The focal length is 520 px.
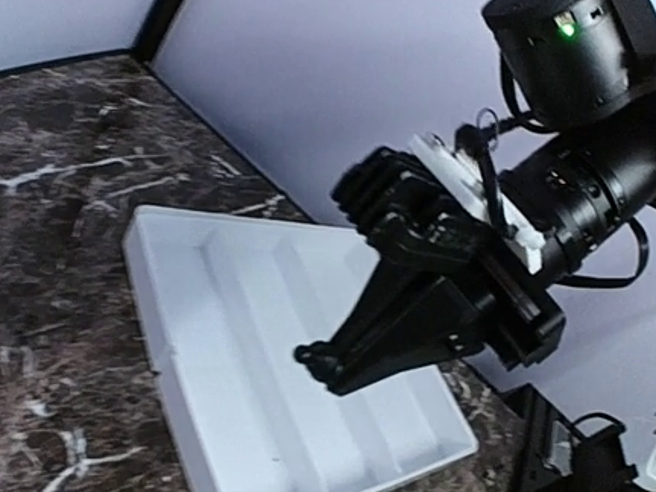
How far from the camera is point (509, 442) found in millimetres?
554

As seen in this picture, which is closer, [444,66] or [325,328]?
[325,328]

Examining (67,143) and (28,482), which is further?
(67,143)

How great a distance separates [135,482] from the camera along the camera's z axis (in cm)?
30.4

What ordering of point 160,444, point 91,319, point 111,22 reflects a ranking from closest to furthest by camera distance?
point 160,444 → point 91,319 → point 111,22

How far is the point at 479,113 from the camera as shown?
1.849 ft

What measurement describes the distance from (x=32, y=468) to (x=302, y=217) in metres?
0.424

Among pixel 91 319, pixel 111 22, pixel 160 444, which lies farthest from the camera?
pixel 111 22

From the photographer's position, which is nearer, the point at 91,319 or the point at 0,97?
the point at 91,319

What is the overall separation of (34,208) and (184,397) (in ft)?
0.710

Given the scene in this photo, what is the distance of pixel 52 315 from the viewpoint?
0.349m

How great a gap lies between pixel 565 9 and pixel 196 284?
1.189 ft

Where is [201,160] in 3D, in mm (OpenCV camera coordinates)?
(-144, -98, 577)

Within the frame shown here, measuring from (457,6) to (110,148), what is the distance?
0.404 metres

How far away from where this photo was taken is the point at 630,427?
15.65 inches

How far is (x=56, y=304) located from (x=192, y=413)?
13.9cm

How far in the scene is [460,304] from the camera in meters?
0.207

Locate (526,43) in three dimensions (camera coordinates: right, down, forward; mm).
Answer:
(82, -85, 195)

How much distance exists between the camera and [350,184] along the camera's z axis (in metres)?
0.158

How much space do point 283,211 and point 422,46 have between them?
0.251 metres

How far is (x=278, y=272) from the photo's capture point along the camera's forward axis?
0.517 metres

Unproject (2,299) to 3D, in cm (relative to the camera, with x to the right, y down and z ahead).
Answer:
(-23.8, 3.7, 32.9)

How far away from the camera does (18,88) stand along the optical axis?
0.475 m
